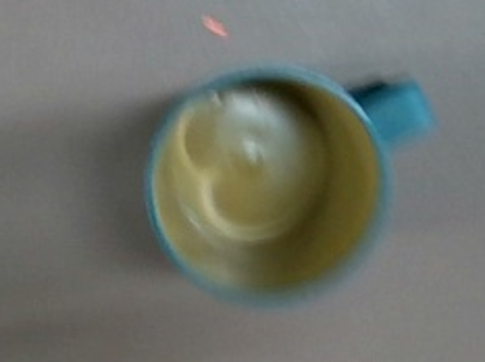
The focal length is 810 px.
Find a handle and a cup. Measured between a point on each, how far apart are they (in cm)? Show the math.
Handle: pixel (396, 107), depth ~ 34.5 cm
Cup: pixel (267, 179), depth ~ 36.3 cm
Offset in the image plane ~ 6.2 cm
Depth offset = 36.3 - 34.5 = 1.8 cm
Straight-line distance = sqrt(offset in the image plane**2 + depth offset**2) = sqrt(6.2**2 + 1.8**2) = 6.5 cm
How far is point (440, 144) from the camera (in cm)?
36.2
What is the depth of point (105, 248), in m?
0.372
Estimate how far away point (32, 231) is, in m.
0.372
